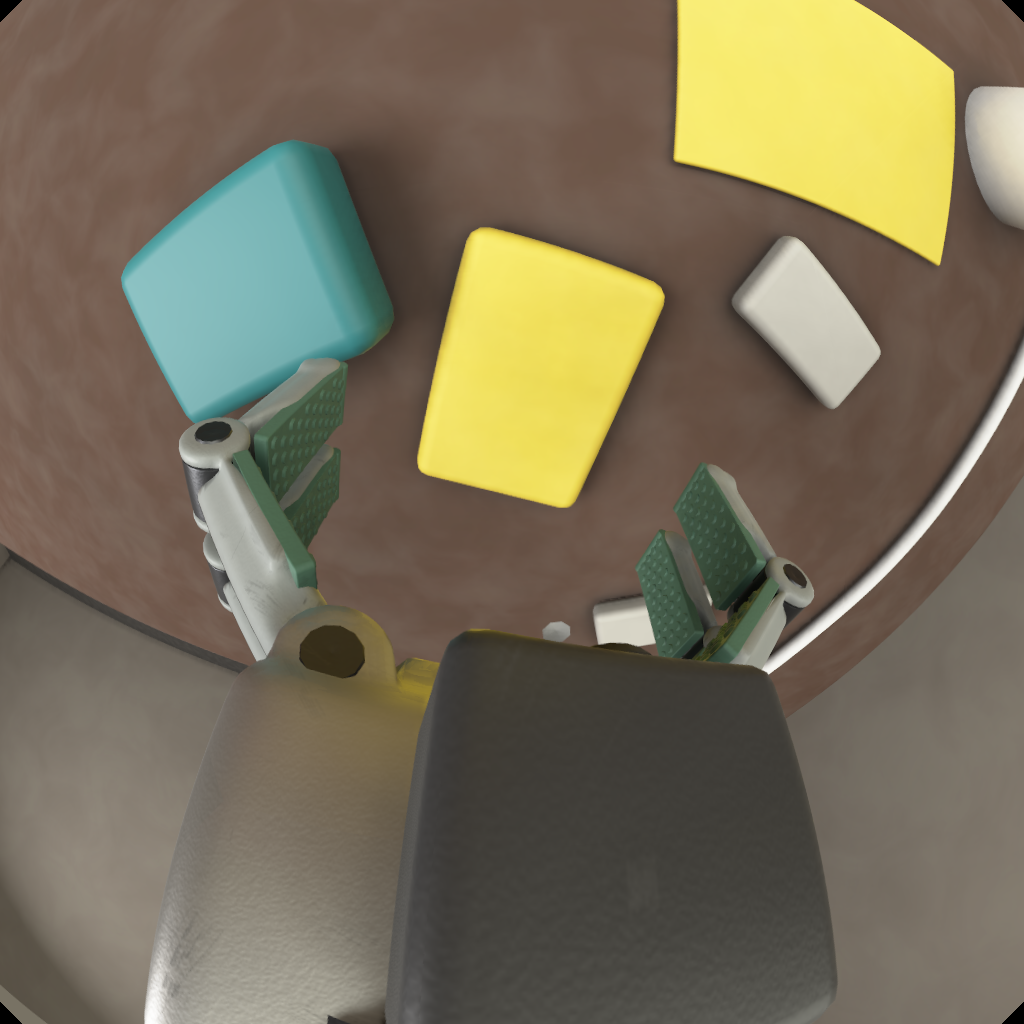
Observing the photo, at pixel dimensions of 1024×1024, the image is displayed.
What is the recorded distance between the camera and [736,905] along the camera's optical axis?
0.016 meters

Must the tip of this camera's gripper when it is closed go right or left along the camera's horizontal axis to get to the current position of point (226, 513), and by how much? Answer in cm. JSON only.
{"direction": "left", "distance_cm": 5.0}

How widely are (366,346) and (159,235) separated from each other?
0.384 ft

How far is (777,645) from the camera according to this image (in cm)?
35.4

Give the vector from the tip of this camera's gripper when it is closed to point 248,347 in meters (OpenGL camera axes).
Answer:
(-0.111, 0.058, -0.011)

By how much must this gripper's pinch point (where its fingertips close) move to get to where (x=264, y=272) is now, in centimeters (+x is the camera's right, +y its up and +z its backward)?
(-9.5, 8.1, 0.8)

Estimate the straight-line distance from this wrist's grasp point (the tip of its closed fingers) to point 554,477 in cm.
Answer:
8.7

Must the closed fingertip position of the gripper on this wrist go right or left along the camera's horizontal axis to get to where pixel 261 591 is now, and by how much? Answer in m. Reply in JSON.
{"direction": "left", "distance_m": 0.038}

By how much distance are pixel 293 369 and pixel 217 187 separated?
3.48 inches

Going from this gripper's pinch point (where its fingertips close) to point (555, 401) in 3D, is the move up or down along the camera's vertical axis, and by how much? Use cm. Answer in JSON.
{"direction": "up", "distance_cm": 4.0}

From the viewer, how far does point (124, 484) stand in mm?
250

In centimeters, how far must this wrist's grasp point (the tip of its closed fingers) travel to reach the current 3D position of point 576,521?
13.1

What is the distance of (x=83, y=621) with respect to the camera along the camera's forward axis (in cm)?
173.8

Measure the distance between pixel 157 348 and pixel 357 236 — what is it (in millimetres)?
110

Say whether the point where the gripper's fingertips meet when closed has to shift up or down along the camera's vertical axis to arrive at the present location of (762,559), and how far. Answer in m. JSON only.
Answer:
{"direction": "down", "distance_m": 0.023}

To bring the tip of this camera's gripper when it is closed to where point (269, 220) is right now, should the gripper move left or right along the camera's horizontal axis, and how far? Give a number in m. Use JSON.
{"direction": "left", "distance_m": 0.090}

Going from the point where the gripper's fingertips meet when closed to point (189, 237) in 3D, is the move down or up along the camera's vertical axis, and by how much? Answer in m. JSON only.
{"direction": "up", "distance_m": 0.101}

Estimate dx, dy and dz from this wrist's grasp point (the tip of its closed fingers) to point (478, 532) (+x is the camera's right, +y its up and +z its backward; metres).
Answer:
(-0.021, -0.024, -0.132)

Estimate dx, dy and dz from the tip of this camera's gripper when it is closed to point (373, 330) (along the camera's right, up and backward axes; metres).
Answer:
(-0.055, 0.061, -0.017)

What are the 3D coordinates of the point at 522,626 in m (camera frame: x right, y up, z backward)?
(0.008, -0.090, -0.329)
